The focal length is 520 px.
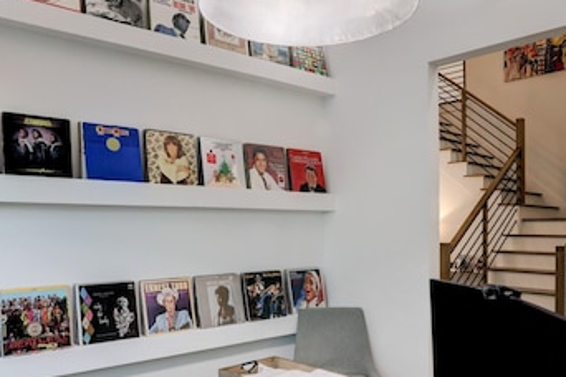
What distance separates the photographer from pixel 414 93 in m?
3.10

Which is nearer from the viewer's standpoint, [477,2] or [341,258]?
[477,2]

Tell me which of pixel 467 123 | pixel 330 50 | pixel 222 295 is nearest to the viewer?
pixel 222 295

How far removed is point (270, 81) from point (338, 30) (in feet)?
5.88

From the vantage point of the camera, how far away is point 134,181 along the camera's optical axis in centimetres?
276

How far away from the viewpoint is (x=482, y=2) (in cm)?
280

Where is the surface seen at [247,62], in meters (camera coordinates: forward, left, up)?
(3.19, 0.20, 0.74)

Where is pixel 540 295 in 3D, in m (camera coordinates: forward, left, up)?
(4.76, -2.45, -1.02)

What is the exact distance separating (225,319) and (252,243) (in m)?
0.52

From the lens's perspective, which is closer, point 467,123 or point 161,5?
point 161,5

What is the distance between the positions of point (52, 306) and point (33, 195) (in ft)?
1.73

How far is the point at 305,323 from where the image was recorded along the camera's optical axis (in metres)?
3.19

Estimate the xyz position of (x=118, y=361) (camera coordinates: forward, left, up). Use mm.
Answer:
(2558, 812, -861)

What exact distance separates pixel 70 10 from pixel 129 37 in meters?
0.28

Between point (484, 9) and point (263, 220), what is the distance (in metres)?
1.74

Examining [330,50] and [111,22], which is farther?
[330,50]

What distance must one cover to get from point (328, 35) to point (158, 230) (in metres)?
1.69

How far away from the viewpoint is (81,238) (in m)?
2.66

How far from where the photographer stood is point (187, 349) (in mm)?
2791

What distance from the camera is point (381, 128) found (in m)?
3.29

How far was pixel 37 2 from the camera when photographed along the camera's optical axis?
2.52m

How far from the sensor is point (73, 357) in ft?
8.00

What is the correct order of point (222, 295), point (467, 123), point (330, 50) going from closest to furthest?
point (222, 295) → point (330, 50) → point (467, 123)
